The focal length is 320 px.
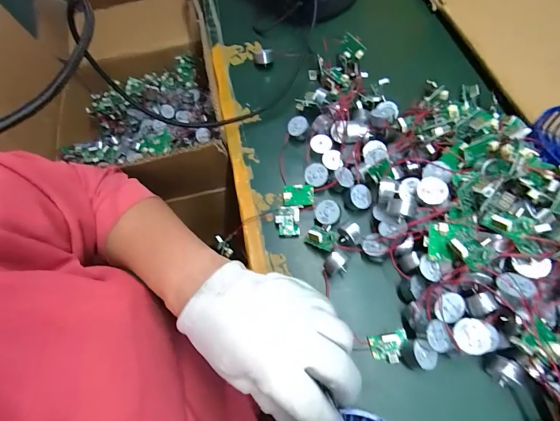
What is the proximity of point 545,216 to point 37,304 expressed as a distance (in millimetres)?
345

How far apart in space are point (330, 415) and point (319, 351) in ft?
0.128

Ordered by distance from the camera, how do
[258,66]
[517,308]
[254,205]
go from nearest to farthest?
[517,308]
[254,205]
[258,66]

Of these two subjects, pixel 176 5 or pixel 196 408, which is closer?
pixel 196 408

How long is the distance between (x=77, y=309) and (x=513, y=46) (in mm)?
724

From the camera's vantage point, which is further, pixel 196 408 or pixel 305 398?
pixel 196 408

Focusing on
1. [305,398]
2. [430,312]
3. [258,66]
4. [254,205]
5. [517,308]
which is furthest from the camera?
[258,66]

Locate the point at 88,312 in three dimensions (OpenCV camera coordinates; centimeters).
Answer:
(-12.1, 6.5, 20.4)

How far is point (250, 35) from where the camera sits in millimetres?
464

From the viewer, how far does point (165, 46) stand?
0.647 meters

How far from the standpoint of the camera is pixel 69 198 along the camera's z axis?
0.253 meters

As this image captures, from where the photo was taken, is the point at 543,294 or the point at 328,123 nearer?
the point at 543,294

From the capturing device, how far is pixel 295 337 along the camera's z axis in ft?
0.626

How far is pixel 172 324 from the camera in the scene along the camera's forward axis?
0.254m

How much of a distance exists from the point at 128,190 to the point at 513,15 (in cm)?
66.2

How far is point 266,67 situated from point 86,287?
34.4 centimetres

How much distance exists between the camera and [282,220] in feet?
1.036

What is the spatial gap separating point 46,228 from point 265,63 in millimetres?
316

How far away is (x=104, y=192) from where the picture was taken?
29.0 centimetres

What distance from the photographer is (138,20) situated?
2.135ft

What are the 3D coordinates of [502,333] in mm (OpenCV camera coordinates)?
(171, 94, 248)

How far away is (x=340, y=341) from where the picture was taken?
0.195m

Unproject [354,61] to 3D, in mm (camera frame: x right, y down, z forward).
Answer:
(91, -182, 396)
